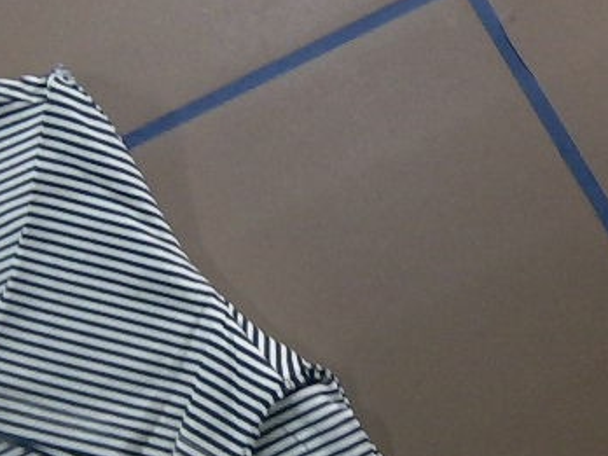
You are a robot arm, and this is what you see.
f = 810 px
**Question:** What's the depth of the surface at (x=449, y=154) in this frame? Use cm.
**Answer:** About 44.3 cm from the camera.

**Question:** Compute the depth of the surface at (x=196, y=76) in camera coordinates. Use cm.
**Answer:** Estimated at 47.3 cm.

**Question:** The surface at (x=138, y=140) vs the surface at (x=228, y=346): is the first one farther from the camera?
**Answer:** yes

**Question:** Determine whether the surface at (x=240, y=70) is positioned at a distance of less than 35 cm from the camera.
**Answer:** no

